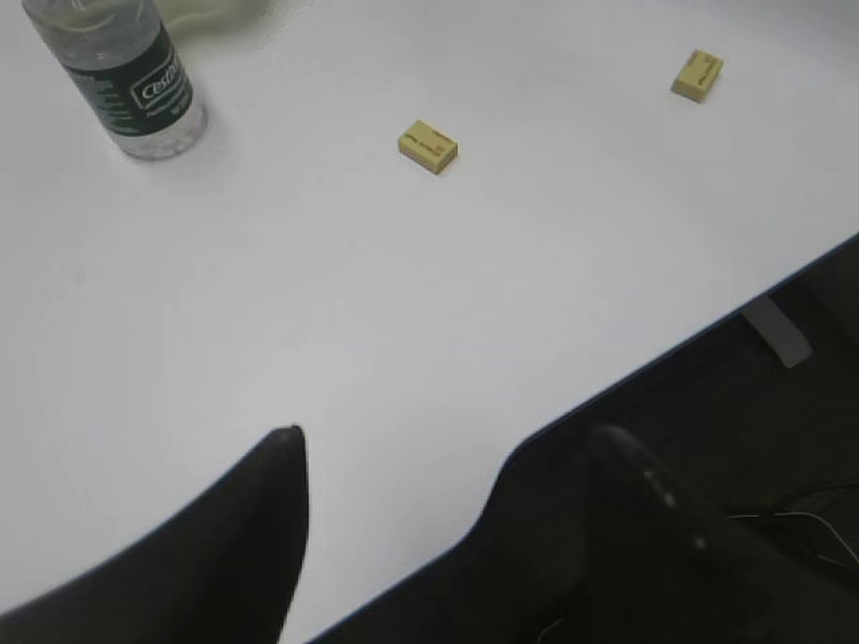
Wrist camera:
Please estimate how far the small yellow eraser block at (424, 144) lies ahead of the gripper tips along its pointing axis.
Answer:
About 30.9cm.
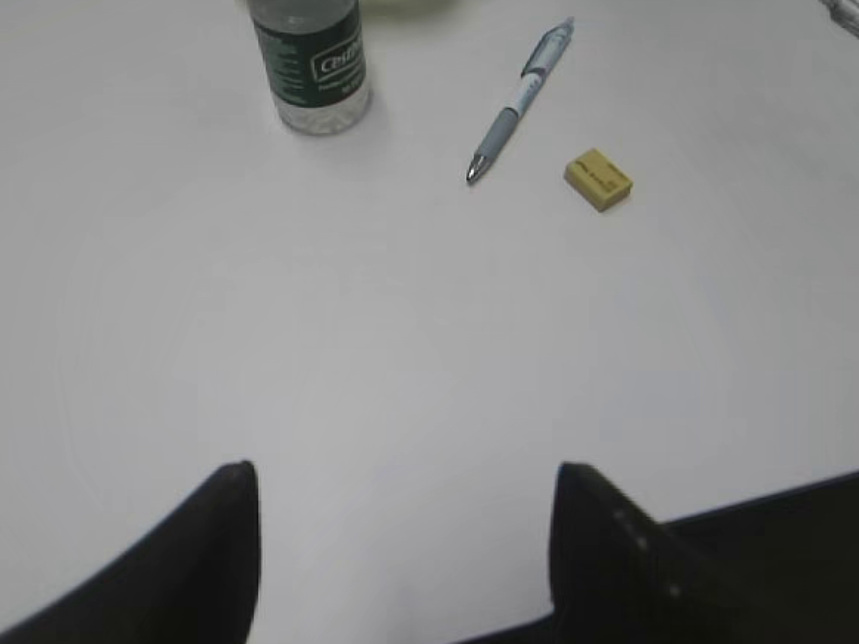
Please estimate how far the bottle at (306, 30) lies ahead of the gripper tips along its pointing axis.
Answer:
About 30.0cm.
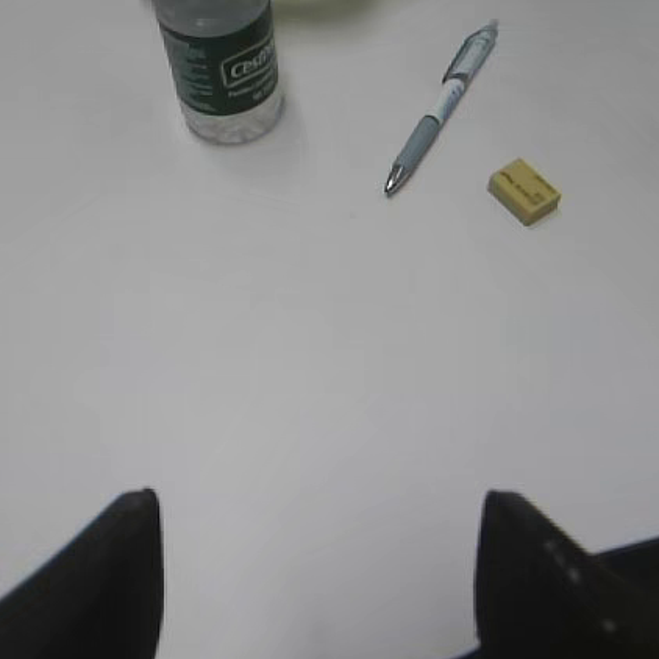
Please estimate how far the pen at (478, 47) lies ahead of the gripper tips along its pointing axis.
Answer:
About 38.8cm.
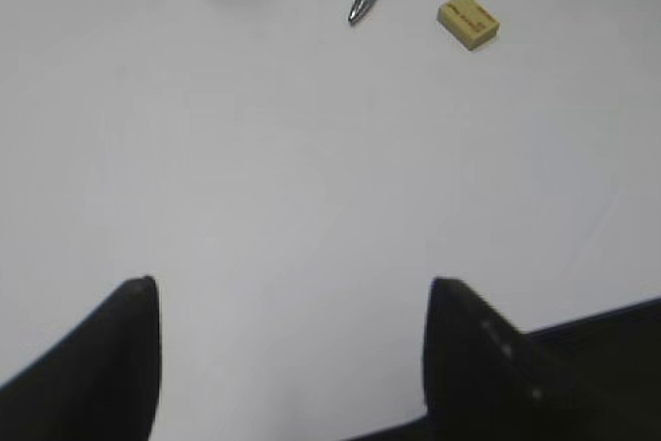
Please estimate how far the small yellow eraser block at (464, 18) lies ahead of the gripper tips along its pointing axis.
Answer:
About 30.4cm.
